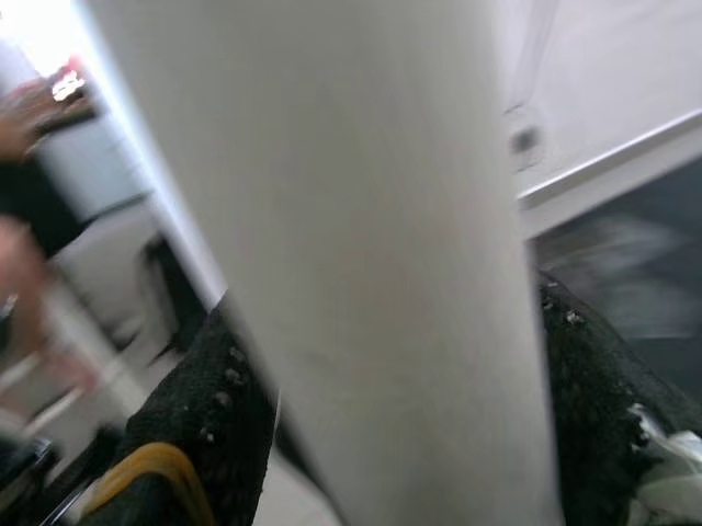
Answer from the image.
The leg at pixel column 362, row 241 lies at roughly 5.3cm from the camera.
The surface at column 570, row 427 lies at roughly 6.1cm from the camera.
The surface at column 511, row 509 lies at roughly 6.3cm from the camera.
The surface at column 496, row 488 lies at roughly 6.2cm from the camera.
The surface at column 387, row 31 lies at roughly 4.4cm from the camera.
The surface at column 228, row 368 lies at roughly 6.3cm from the camera.
